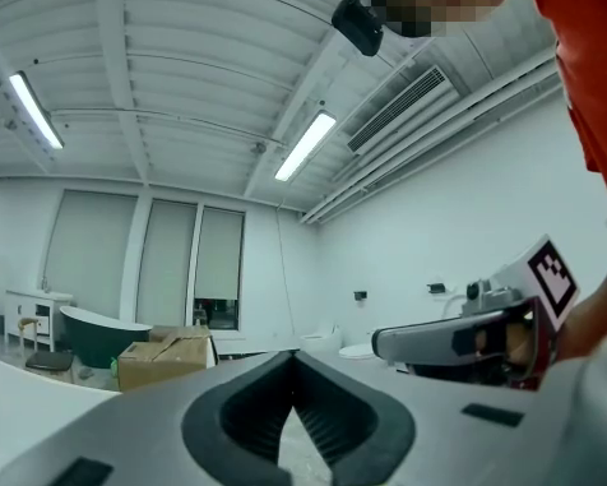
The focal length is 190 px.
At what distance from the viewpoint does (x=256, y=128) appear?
7.098 feet

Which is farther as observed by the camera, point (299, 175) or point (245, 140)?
point (299, 175)

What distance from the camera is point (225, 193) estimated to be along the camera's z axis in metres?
3.133

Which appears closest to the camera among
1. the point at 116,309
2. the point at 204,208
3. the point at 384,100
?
the point at 384,100

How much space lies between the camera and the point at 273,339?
3.144 meters

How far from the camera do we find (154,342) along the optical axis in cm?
158.1

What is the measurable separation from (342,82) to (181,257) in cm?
326.7

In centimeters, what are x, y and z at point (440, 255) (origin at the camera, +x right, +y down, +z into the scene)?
(154.7, 12.8, 194.8)

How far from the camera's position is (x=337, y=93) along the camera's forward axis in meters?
1.746

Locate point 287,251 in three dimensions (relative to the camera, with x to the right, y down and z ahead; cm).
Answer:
(-30.7, 17.2, 370.1)

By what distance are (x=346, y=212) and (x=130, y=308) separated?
12.848ft

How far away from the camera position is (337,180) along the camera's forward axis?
3.174m

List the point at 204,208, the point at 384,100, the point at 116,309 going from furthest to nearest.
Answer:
the point at 204,208 > the point at 116,309 > the point at 384,100

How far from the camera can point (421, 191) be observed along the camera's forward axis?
226.1cm

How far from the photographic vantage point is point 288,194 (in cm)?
365.4

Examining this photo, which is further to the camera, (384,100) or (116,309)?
(116,309)

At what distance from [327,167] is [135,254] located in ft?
10.922

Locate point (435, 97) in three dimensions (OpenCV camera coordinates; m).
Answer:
(1.318, -1.438, 1.472)

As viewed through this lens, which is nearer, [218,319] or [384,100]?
[384,100]

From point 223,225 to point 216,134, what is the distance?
1623mm

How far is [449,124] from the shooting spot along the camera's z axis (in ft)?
5.266

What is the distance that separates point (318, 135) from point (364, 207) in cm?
156.7

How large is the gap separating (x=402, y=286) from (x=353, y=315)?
0.992 meters
